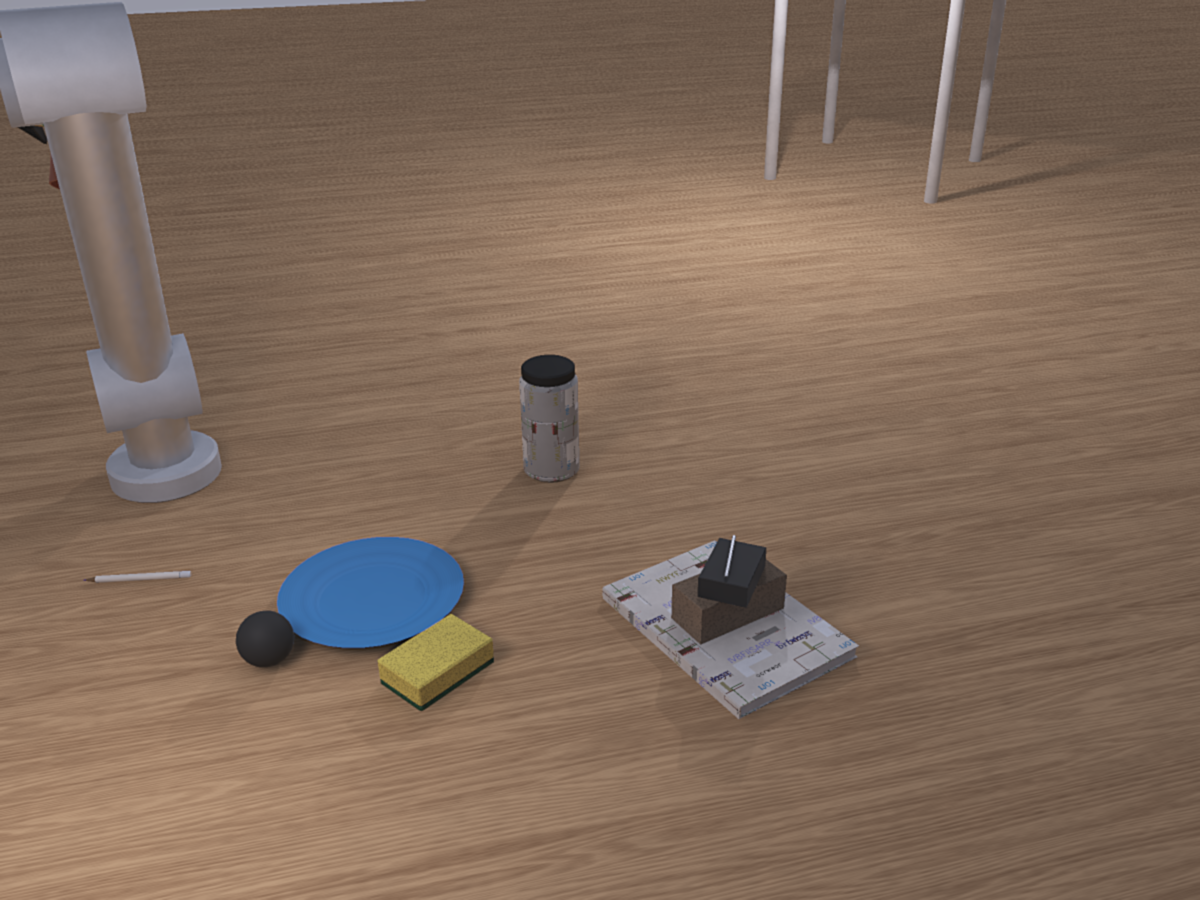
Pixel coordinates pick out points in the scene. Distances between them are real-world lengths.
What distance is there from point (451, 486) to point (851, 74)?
108.57 inches

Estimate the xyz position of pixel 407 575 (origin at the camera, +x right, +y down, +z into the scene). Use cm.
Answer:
(-21.7, 14.1, 125.7)

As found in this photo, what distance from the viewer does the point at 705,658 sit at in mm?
1111

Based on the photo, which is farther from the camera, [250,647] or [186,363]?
[186,363]

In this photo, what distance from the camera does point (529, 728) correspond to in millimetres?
1050

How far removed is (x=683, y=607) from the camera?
3.732 ft

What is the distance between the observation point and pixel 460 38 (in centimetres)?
432.4

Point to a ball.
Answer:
(264, 639)

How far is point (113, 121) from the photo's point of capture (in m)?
1.129

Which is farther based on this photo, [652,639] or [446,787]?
[652,639]

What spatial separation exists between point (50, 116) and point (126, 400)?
365mm

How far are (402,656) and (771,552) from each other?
1.474ft

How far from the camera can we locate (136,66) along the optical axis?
1.085m

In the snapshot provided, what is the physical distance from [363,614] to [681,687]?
13.88 inches

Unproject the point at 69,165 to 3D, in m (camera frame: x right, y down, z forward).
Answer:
(-0.543, -0.291, 1.142)

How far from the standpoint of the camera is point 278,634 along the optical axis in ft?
3.624

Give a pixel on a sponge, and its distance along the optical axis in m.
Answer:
(436,662), 1.086 m

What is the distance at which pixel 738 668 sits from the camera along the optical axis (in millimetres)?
1098

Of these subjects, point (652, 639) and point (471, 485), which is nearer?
point (652, 639)
